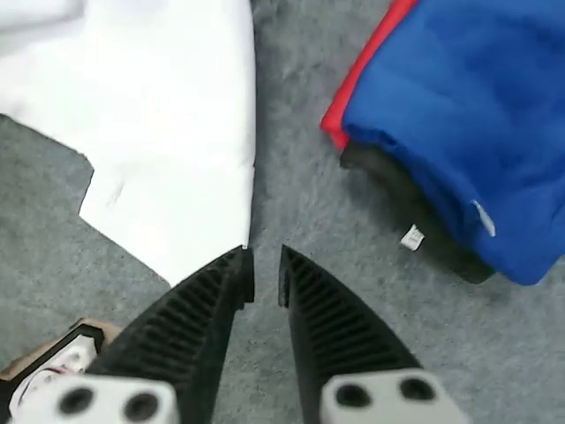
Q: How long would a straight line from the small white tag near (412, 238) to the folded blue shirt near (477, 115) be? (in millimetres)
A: 83mm
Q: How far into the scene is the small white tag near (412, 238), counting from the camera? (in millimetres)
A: 260mm
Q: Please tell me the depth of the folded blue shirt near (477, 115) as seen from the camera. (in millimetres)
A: 229mm
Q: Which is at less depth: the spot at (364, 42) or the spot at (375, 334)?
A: the spot at (375, 334)
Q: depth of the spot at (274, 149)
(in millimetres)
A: 262mm
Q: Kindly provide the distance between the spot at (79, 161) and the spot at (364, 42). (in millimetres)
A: 194mm
